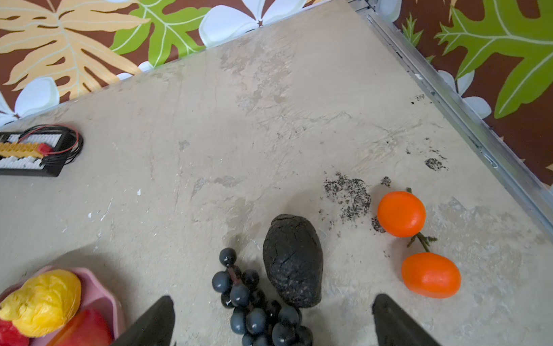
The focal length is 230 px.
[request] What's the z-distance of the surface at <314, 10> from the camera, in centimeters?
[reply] Roughly 42.8 centimeters.
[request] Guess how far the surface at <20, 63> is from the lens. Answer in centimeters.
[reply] Roughly 37.3 centimeters.
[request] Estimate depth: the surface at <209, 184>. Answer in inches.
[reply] Roughly 11.8 inches.
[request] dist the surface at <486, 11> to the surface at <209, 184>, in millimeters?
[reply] Roughly 403 millimeters.
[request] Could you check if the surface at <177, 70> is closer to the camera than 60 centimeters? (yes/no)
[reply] Yes.
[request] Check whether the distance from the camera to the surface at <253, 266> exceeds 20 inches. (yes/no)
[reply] No.
